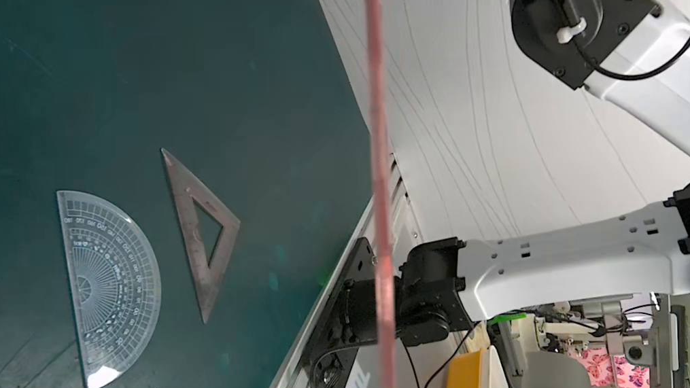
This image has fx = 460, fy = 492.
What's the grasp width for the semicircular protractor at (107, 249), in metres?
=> Approximately 0.051 metres
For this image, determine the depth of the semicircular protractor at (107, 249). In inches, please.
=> Approximately 10.7 inches
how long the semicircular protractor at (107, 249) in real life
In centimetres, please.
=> Approximately 9.6 centimetres
